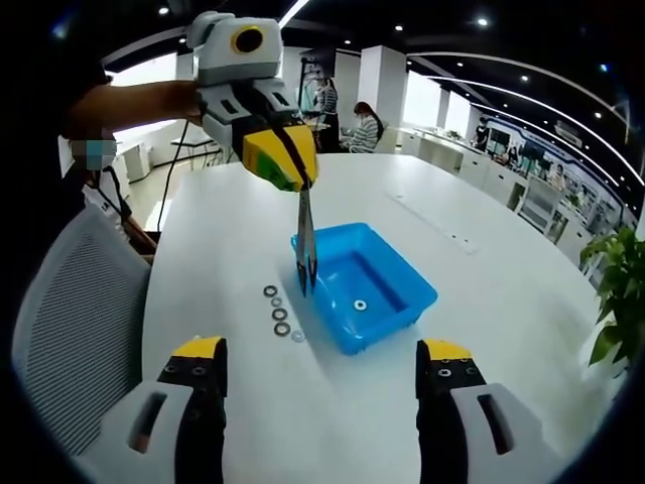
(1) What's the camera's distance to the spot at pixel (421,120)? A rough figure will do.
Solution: It's 420 cm away.
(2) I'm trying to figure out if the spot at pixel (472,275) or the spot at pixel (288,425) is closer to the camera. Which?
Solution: That would be the spot at pixel (288,425).
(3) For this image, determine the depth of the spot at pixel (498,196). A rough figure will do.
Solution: I'd estimate 173 cm.
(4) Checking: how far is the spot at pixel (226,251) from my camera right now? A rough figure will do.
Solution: 33 cm, roughly.
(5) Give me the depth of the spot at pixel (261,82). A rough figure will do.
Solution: Roughly 15 cm.
